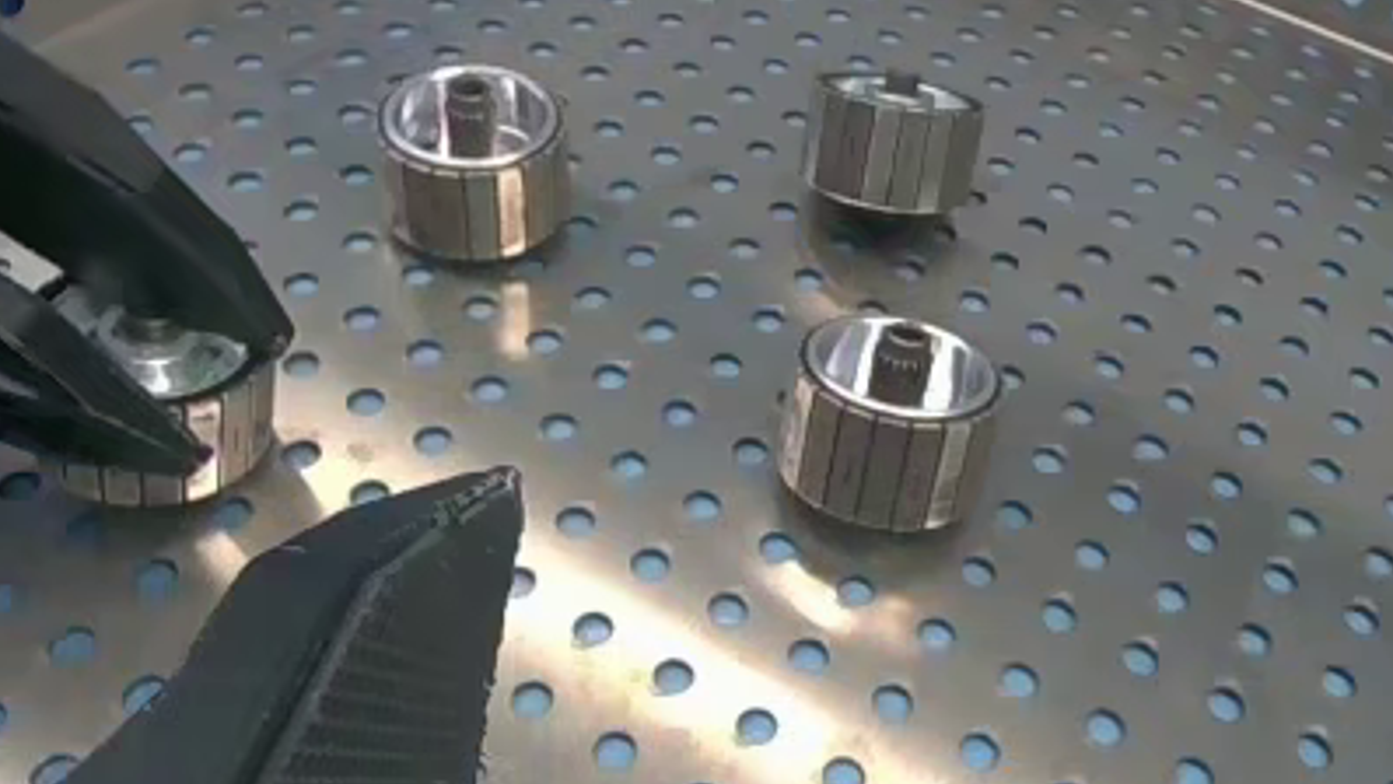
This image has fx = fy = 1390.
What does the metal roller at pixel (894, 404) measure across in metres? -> 0.036 m
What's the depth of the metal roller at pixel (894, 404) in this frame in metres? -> 0.249 m
